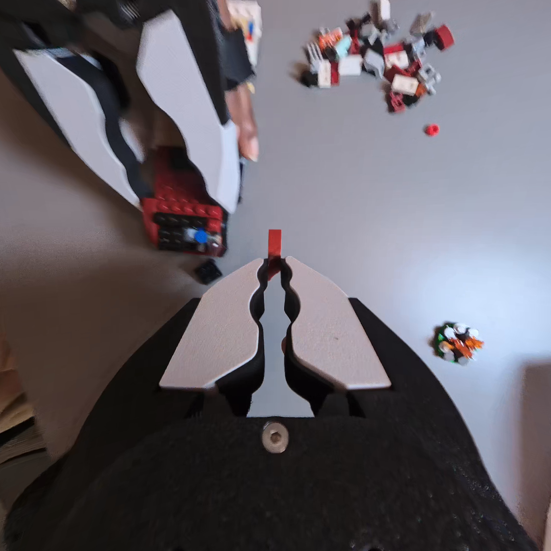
How far do you reckon the spot at pixel (65, 403) is from the spot at pixel (232, 256)? Measure in cm. A rough figure will do. Don't use digits. -> eighteen centimetres
please estimate depth for the spot at pixel (65, 403)
Measure in cm. A rough figure will do. Don't use digits. -> nineteen centimetres
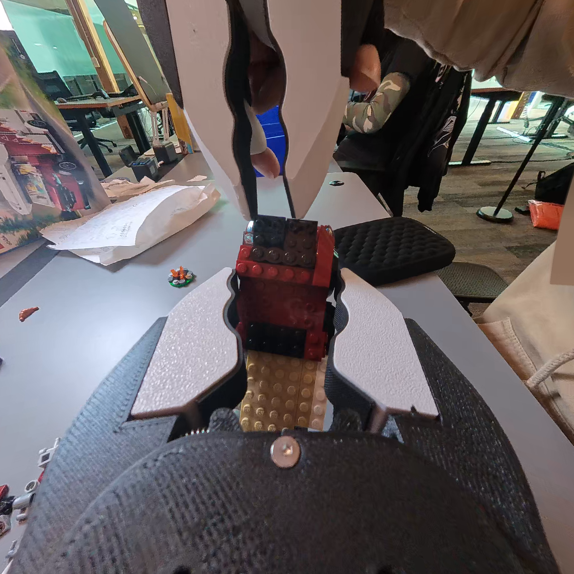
How far do you reckon the spot at pixel (19, 17) is from the spot at pixel (501, 356)? Measure in cm. A rough figure will do. Don't use digits. -> six hundred fifty-three centimetres
please estimate depth for the spot at pixel (302, 121)
Measure in cm. A rough figure will do. Don't use digits. -> ten centimetres
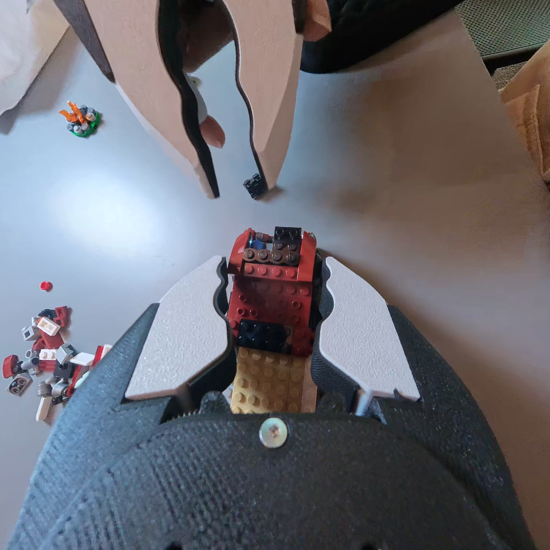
How far do you reckon the spot at pixel (300, 129) is from the spot at pixel (173, 224)? Measure in cm. A rough figure will do. Don't use digits. -> thirteen centimetres
please estimate depth for the spot at pixel (300, 129)
Measure in cm. A rough figure will do. Don't use digits. -> nineteen centimetres
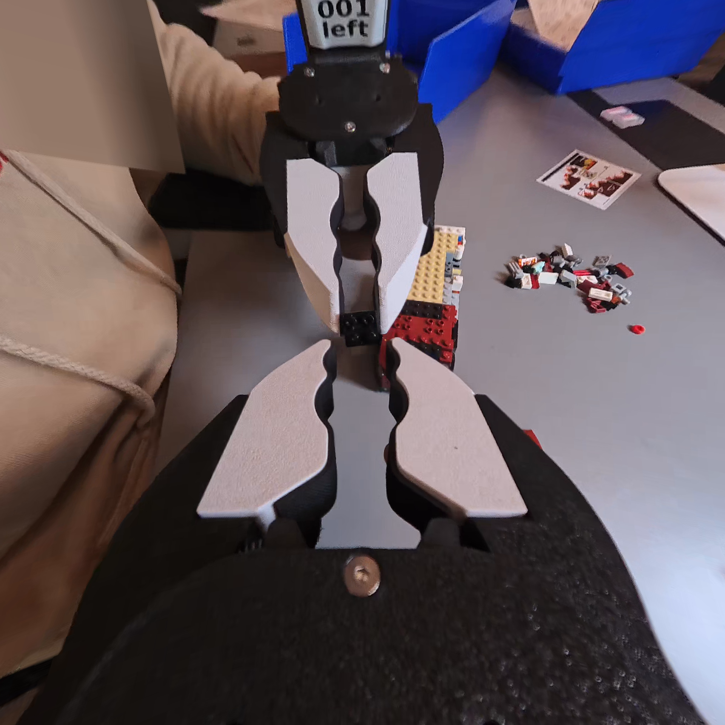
How far do you reckon the spot at pixel (480, 448) is from the spot at pixel (589, 52)? Measure in cm. A rough figure will do. Don't use digits. -> sixty-six centimetres
please estimate depth for the spot at pixel (325, 290)
Measure in cm. A rough figure will do. Don't use digits. -> fourteen centimetres
